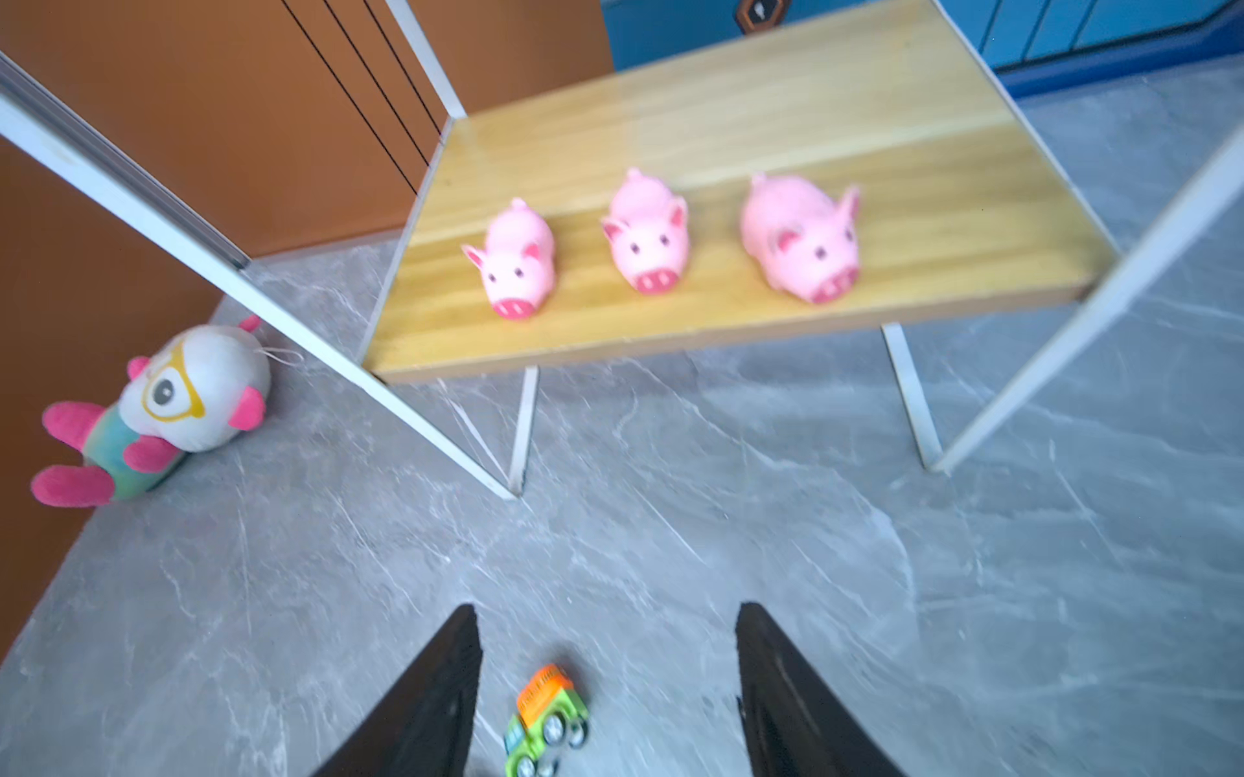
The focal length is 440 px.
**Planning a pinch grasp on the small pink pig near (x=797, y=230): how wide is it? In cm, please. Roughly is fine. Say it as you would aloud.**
Four centimetres

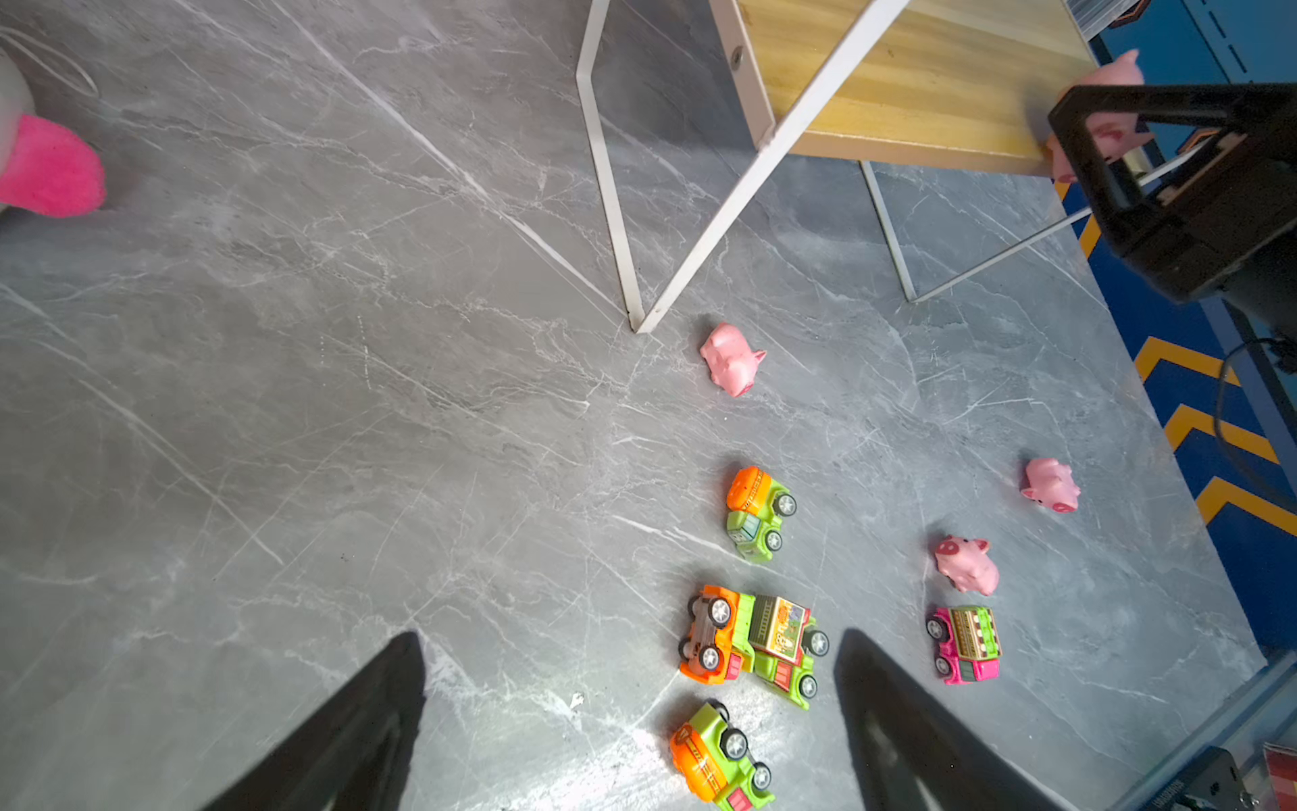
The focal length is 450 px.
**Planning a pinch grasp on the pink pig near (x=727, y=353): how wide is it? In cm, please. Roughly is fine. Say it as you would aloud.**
Four centimetres

